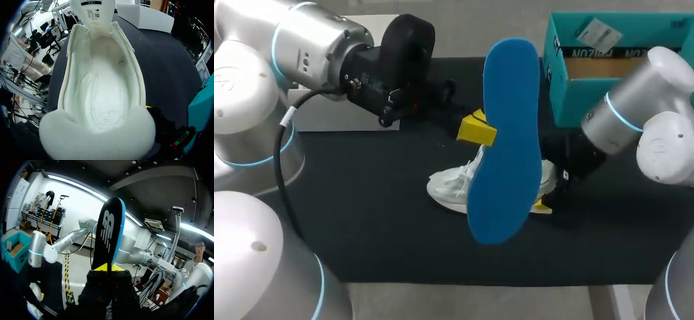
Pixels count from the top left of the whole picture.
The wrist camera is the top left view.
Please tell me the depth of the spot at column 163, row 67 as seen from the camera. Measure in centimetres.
15.9 cm
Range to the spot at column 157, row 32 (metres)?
0.268 m
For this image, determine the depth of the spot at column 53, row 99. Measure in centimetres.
15.0 cm
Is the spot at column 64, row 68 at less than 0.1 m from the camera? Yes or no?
no
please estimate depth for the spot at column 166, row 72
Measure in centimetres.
15.2 cm
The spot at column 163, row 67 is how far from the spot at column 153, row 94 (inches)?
3.8 in
